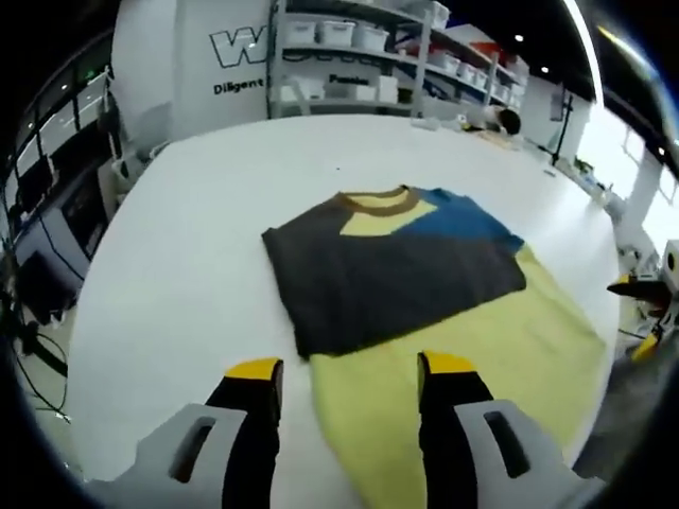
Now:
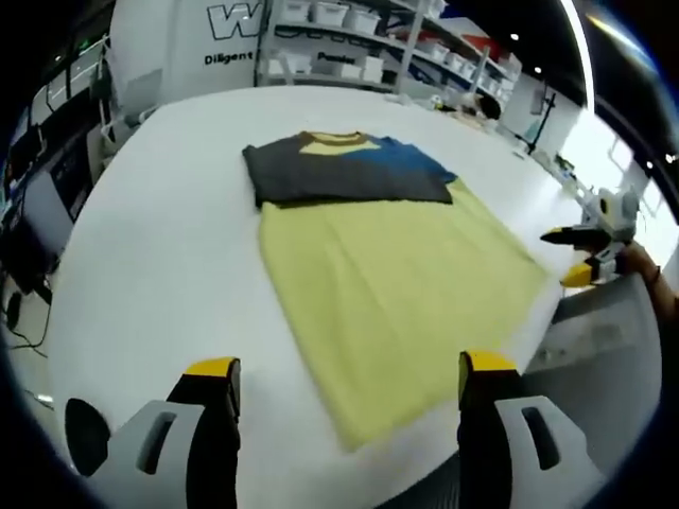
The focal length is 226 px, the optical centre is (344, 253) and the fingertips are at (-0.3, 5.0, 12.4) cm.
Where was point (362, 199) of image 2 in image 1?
[436, 319]
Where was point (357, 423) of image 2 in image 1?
out of view
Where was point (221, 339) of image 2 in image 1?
out of view
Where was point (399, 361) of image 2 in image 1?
out of view
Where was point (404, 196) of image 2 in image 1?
[482, 297]
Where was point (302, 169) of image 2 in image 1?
[353, 269]
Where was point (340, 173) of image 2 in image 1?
[401, 272]
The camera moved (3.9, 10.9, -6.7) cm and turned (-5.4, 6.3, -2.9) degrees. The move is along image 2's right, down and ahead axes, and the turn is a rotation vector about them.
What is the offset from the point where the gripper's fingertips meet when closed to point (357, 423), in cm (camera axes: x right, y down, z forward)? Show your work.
Same point in image 1: out of view, so can't triangulate
Depth ≈ 11.7 cm
Right of the camera ≈ 0.9 cm
Down from the camera ≈ 11.1 cm
Offset = (right, down, depth) - fingertips = (0.9, 11.1, 11.7) - (-0.3, 5.0, 12.4) = (1.2, 6.1, -0.7) cm
Between the fingers? no
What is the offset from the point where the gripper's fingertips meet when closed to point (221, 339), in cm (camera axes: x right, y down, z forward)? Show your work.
Same point in image 1: out of view, so can't triangulate
Depth ≈ 13.6 cm
Right of the camera ≈ -8.8 cm
Down from the camera ≈ 6.2 cm
Offset = (right, down, depth) - fingertips = (-8.8, 6.2, 13.6) - (-0.3, 5.0, 12.4) = (-8.5, 1.2, 1.2) cm
Between the fingers? no
